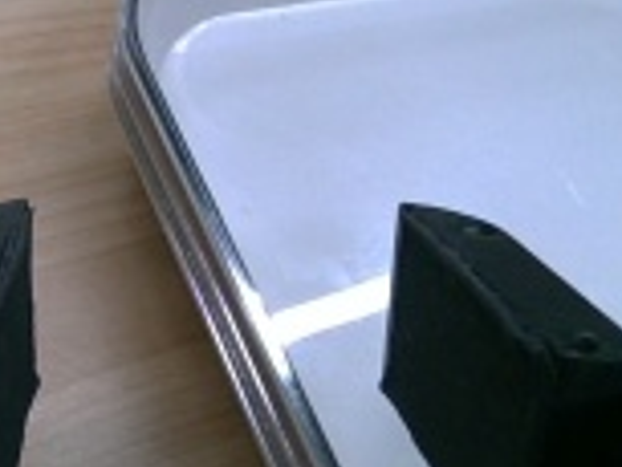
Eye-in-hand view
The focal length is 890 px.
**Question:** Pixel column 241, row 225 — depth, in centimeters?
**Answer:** approx. 15.5 centimeters

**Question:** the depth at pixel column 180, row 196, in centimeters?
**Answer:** approx. 12.4 centimeters

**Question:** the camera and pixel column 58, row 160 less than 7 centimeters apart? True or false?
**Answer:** false

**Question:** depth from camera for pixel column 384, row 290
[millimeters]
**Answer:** approx. 157 millimeters

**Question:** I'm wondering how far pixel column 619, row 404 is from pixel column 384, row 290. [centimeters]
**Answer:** approx. 8.2 centimeters

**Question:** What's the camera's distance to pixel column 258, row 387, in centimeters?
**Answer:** approx. 11.7 centimeters

